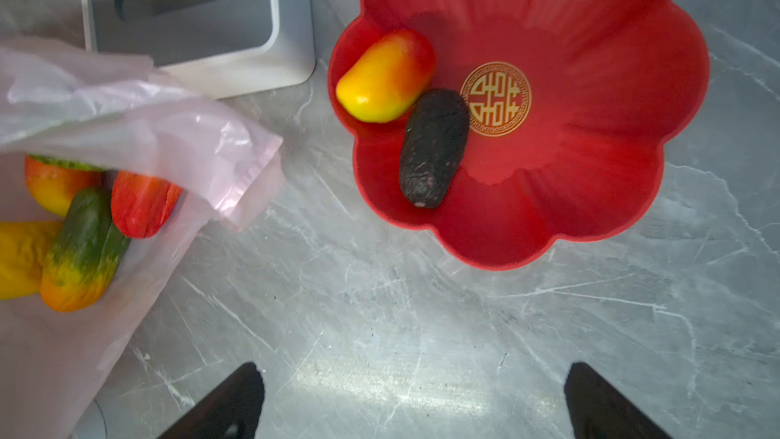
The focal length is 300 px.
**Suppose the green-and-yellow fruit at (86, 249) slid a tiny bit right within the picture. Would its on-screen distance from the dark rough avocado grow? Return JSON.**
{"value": "no"}

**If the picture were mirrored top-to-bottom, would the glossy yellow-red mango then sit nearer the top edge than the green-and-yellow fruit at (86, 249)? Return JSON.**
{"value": "no"}

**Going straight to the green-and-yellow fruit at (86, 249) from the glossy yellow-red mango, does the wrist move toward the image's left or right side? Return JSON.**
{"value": "left"}

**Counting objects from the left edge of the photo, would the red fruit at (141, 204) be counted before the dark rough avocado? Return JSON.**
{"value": "yes"}

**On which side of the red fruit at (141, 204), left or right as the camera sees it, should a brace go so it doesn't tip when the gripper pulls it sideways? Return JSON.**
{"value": "right"}

